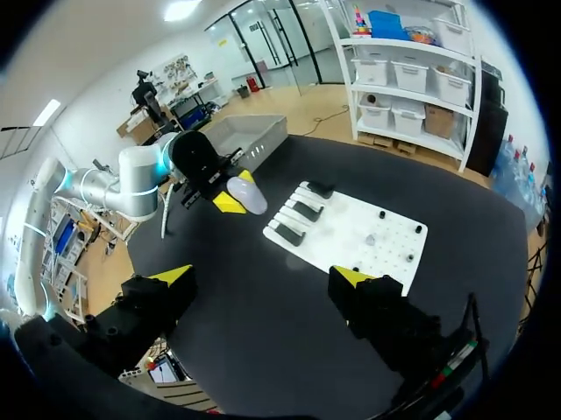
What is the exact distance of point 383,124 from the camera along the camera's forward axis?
1322mm

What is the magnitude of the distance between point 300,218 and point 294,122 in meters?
2.237

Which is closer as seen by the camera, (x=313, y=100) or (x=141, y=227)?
(x=141, y=227)

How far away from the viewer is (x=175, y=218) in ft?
1.720

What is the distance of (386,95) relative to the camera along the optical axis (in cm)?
119.6

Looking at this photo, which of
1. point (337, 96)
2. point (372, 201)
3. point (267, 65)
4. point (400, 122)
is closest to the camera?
point (372, 201)

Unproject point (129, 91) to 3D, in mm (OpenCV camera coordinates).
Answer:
(-2977, -2407, 2532)

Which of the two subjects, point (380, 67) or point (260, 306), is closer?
point (260, 306)

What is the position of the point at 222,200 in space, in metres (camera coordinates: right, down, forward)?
(-0.062, -0.004, 0.241)

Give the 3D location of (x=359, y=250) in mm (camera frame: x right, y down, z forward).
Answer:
(154, 80, 283)

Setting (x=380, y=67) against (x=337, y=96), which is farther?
(x=337, y=96)

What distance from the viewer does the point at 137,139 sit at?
267.5cm

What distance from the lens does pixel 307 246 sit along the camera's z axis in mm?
327

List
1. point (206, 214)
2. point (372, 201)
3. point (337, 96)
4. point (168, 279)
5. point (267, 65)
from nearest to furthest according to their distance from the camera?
1. point (168, 279)
2. point (372, 201)
3. point (206, 214)
4. point (337, 96)
5. point (267, 65)

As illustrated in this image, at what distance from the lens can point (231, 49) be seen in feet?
10.829

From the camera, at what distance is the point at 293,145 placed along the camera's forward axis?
1.827ft

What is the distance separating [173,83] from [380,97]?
4.161m

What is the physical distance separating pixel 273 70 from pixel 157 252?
4.430 metres

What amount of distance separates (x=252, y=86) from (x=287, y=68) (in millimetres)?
1075

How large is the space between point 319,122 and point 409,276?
220.3 centimetres

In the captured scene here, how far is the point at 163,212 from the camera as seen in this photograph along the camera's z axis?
568 mm

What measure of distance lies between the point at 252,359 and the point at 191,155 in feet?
1.146

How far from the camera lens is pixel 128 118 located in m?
2.741
